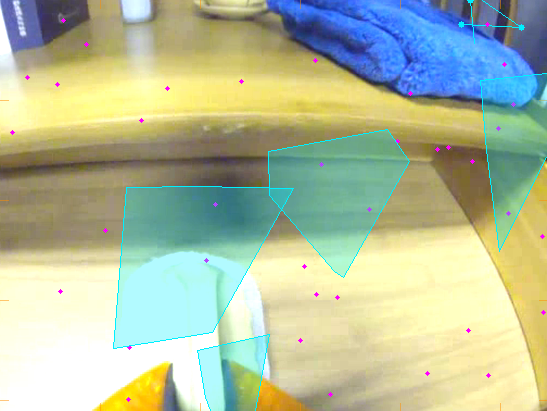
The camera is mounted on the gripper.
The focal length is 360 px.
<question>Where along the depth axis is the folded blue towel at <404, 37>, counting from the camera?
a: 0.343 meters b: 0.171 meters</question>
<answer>b</answer>
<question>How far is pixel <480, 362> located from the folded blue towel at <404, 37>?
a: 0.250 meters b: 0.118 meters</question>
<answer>a</answer>
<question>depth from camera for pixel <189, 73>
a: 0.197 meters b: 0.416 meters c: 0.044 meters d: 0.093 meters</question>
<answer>a</answer>
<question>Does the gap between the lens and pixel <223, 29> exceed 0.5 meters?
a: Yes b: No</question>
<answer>b</answer>
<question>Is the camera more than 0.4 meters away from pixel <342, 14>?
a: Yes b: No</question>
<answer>b</answer>
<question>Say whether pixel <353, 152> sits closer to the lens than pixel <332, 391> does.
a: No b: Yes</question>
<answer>a</answer>
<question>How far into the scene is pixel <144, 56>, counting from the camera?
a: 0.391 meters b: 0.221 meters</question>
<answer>b</answer>
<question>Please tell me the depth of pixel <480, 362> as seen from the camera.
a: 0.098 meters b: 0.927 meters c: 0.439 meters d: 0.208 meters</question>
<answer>d</answer>
